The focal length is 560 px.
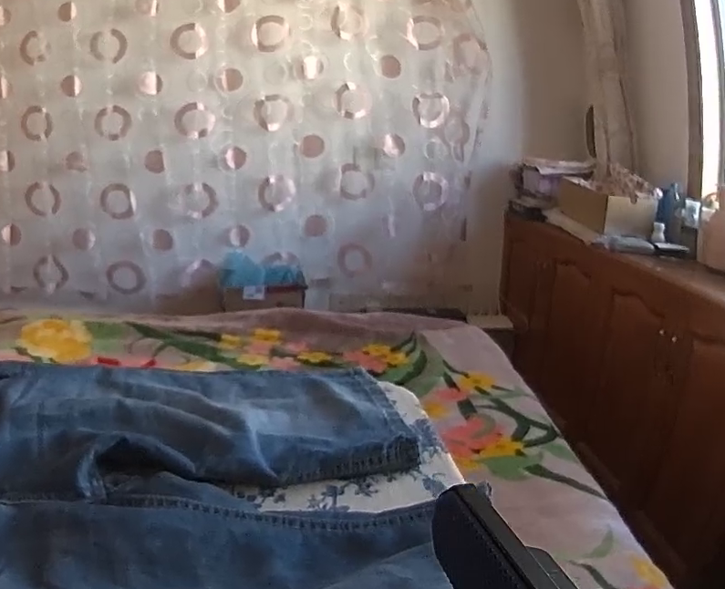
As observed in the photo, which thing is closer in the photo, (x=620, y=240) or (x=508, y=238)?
(x=620, y=240)

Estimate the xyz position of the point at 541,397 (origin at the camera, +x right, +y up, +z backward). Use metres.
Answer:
(0.697, -0.370, -2.048)

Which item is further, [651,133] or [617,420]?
[651,133]

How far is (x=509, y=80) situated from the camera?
220.3 centimetres

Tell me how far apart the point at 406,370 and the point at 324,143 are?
1.145 meters

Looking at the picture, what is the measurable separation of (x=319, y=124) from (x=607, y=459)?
155.8 cm

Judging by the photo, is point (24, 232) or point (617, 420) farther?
point (24, 232)

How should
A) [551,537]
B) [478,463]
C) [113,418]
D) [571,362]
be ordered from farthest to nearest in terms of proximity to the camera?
[571,362] > [478,463] > [551,537] > [113,418]

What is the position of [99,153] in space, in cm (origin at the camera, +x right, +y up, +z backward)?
(-99.7, 56.8, -197.2)

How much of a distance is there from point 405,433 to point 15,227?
2.137 meters

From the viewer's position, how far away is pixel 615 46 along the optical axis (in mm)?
1865

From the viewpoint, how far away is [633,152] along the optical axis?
194.7cm

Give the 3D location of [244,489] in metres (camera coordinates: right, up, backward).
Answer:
(-0.082, -0.144, -0.391)

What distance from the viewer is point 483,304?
2.403m

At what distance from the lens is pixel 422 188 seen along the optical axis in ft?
7.257

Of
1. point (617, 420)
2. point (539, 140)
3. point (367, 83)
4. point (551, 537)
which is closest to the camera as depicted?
point (551, 537)

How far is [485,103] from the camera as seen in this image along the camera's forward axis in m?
2.193

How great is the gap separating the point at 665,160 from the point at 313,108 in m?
1.357

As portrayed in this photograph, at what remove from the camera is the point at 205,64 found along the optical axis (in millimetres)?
1969

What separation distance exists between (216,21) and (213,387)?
1.856 m

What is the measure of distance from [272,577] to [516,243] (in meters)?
2.101

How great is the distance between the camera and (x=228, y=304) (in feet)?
6.692

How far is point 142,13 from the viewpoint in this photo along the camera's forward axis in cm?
186.2
